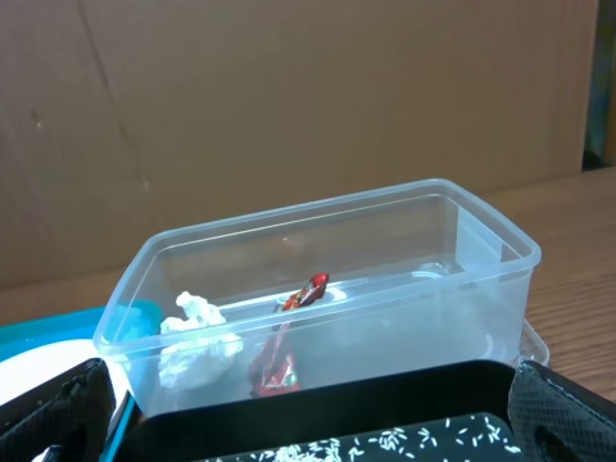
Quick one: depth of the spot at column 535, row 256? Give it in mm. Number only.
277

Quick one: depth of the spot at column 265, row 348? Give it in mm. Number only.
278

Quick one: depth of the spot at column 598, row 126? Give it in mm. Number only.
639

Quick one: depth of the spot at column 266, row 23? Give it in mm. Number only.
516

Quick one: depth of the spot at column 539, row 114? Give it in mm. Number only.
610

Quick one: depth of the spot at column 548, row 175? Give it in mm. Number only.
652

